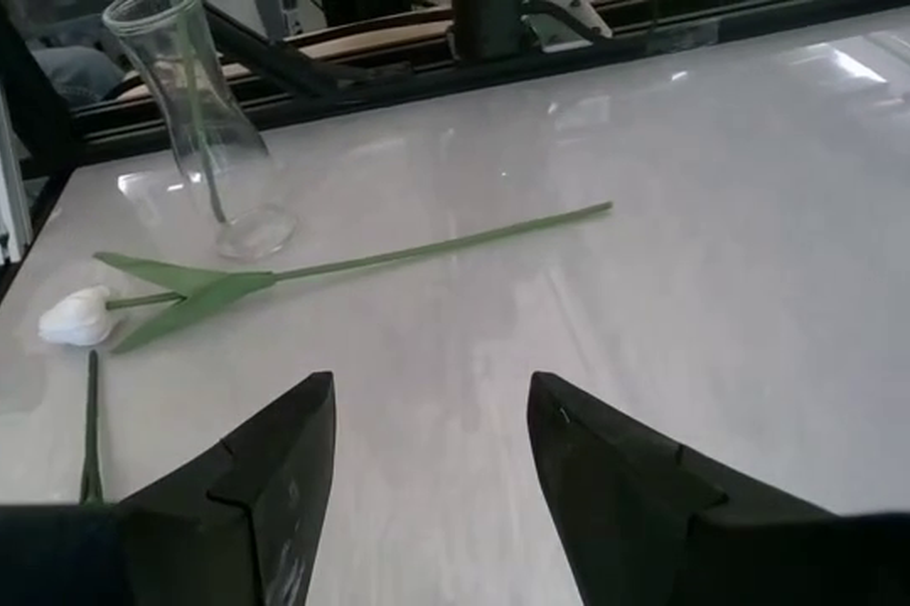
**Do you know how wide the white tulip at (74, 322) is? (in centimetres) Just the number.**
4.0

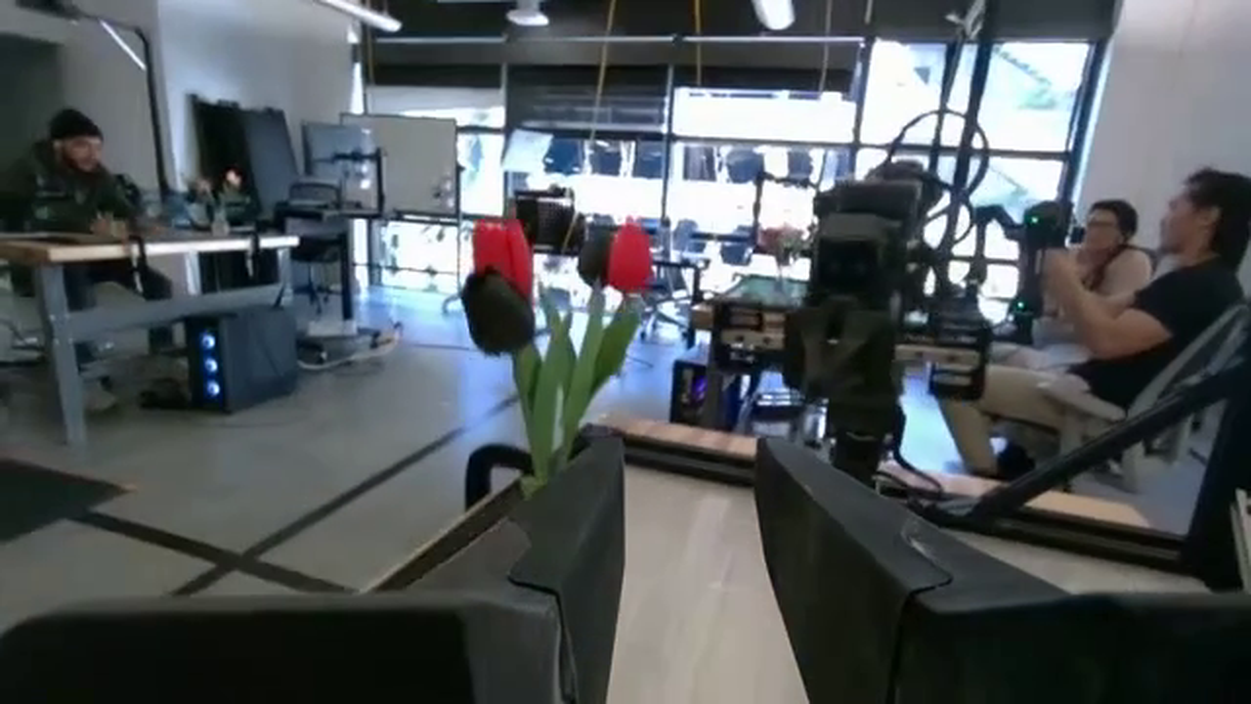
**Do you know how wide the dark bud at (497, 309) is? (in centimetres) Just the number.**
3.1

